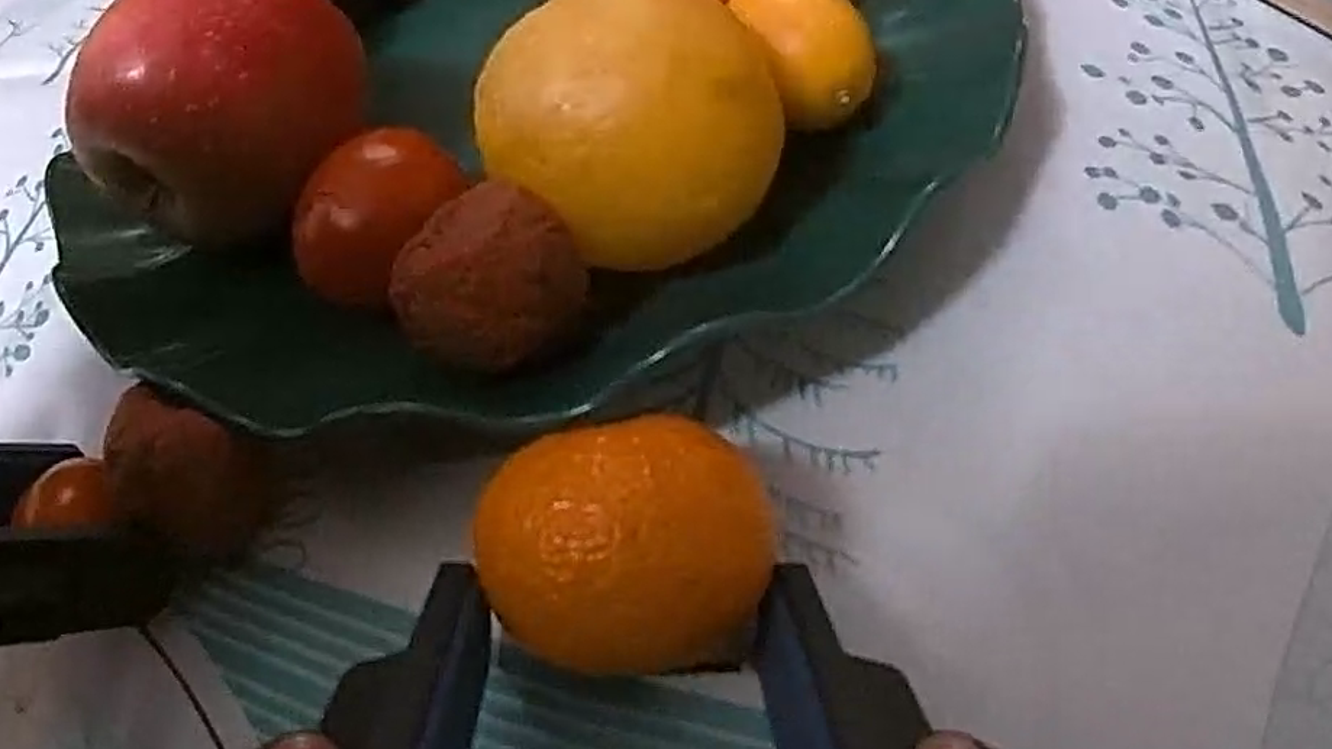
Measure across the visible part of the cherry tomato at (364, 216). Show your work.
Real size ≈ 3.5 cm
Opposite edges: (314, 292), (421, 132)
Size in pixels = √((421 - 314)² + (292 - 132)²) = 192 px
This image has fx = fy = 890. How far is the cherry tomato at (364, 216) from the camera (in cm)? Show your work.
Depth = focal length · real size / size in pixels = 890 · 3.5 / 192 = 16.2 cm
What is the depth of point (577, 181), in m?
0.14
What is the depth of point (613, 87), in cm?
13.2
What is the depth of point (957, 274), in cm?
15.8
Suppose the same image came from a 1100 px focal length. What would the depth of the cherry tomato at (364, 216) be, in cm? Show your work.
Depth = focal length · real size / size in pixels = 1100 · 3.5 / 192 = 20.1 cm
